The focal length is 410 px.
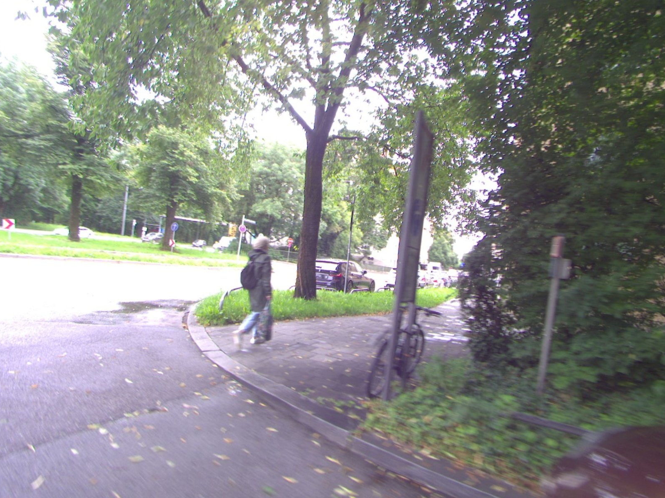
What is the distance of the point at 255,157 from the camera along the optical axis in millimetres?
14092

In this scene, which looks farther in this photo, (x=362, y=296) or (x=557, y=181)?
(x=362, y=296)

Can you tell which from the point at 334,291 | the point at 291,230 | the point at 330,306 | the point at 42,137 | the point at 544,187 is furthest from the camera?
the point at 291,230

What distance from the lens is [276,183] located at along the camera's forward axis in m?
47.1

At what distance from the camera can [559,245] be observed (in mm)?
4409

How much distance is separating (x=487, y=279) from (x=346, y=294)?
8085mm

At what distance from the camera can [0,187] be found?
143ft

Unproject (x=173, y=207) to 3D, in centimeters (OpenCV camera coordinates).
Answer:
(-1312, -330, 3392)

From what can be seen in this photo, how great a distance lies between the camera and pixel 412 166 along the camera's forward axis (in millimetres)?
4108

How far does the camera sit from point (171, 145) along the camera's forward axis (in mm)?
35691

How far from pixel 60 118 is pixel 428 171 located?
1193 inches

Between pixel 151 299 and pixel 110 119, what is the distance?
550cm

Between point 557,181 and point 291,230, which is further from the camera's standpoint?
point 291,230

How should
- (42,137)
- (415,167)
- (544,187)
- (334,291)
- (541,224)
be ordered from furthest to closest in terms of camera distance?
(42,137) > (334,291) > (544,187) > (541,224) > (415,167)

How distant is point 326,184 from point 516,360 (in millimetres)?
8743

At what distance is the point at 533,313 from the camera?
16.2 ft

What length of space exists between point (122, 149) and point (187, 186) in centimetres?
2688

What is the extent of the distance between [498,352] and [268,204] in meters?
41.3

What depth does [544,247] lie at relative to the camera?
4.91 metres

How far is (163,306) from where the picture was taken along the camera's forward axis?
907 cm

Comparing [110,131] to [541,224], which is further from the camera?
[110,131]

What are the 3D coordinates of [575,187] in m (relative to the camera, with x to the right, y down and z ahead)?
(3.33, -0.81, 5.63)

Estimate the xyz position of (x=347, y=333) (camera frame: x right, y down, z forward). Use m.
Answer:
(0.29, 1.61, 8.02)
